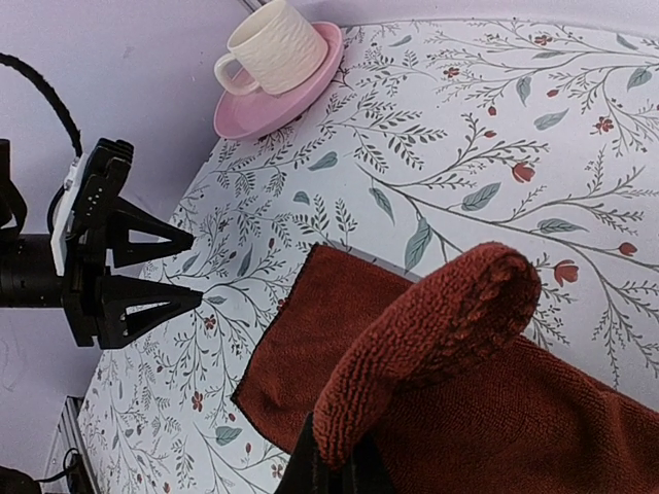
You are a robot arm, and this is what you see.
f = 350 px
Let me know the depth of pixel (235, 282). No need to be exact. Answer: 32 centimetres
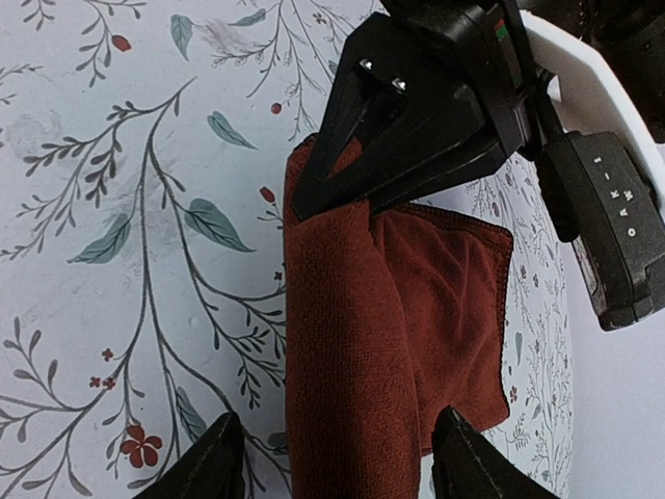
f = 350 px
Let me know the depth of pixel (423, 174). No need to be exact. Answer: 13 centimetres
